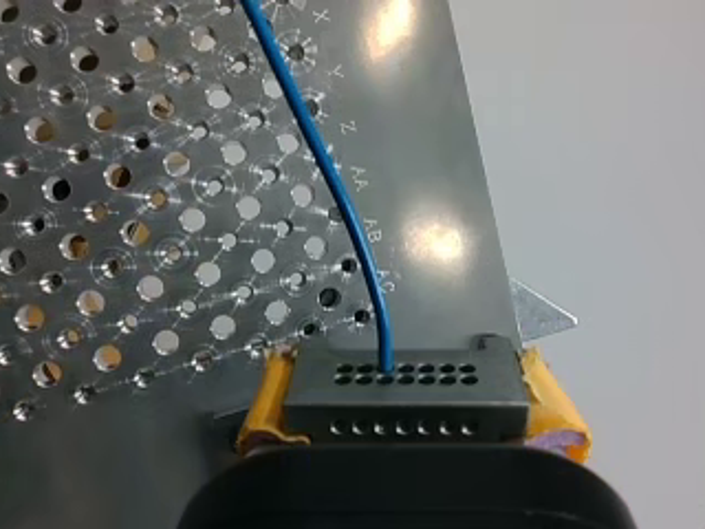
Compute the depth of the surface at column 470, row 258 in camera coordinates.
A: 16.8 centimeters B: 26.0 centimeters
B: 26.0 centimeters

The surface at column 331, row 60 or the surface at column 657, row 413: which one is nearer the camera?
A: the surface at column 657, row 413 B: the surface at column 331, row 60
B: the surface at column 331, row 60

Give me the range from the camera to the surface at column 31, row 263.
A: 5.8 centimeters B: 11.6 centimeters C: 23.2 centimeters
C: 23.2 centimeters

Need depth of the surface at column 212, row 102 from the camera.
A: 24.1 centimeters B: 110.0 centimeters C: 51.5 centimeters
A: 24.1 centimeters

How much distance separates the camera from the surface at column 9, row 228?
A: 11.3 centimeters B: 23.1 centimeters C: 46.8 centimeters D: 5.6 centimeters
B: 23.1 centimeters

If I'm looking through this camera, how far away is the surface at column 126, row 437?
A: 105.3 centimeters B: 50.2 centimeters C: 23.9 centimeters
C: 23.9 centimeters

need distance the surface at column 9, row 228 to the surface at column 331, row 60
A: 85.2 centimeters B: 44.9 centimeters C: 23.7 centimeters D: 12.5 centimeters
D: 12.5 centimeters

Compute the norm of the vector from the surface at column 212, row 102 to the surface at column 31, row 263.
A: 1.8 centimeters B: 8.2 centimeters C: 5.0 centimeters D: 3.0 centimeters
B: 8.2 centimeters

